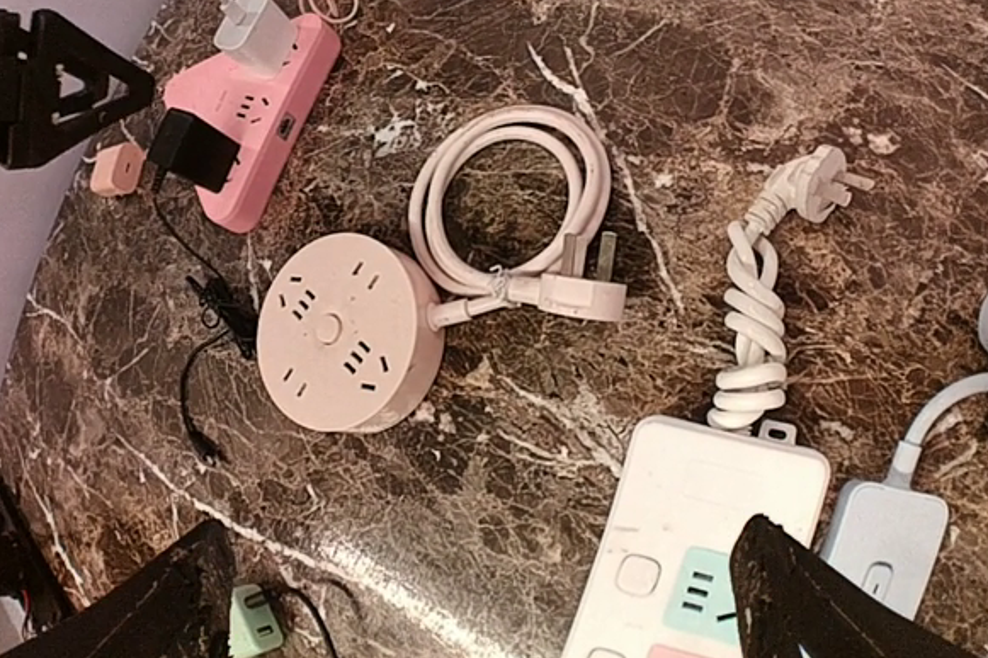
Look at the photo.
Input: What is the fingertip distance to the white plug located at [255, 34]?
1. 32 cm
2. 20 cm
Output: 1
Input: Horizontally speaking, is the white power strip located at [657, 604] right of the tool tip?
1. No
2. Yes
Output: 2
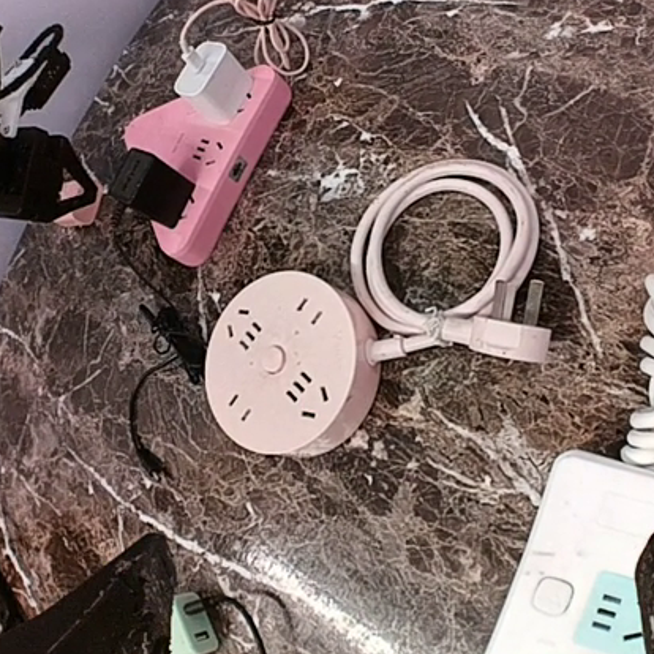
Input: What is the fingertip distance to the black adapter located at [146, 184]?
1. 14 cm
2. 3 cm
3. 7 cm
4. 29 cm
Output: 4
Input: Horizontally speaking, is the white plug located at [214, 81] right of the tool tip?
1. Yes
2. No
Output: 2
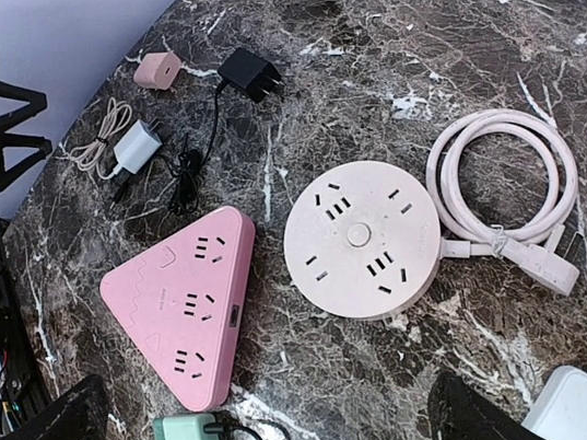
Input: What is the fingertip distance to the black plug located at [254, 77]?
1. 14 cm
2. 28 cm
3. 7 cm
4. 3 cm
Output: 2
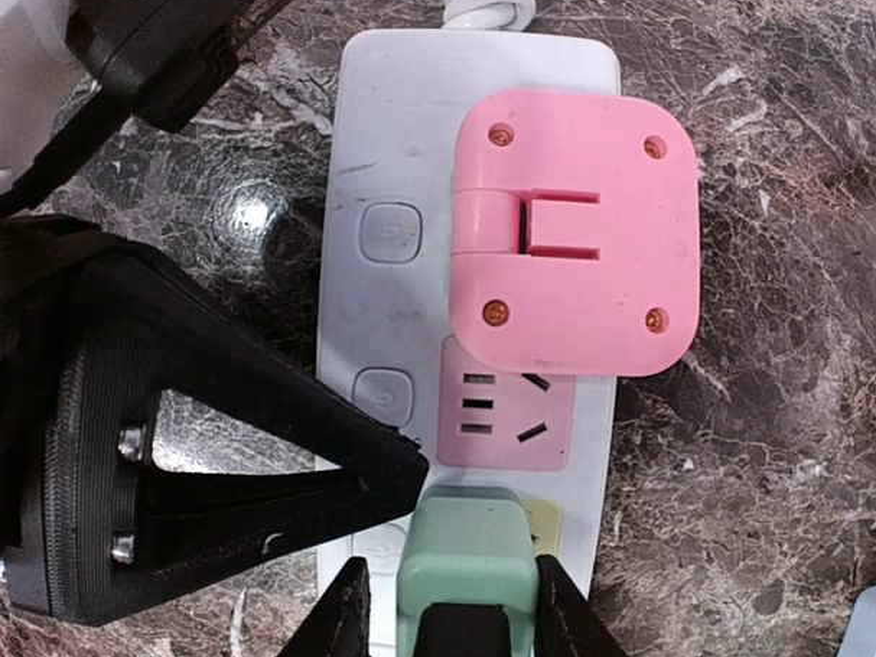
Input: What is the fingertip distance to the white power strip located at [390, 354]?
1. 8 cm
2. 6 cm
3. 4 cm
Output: 2
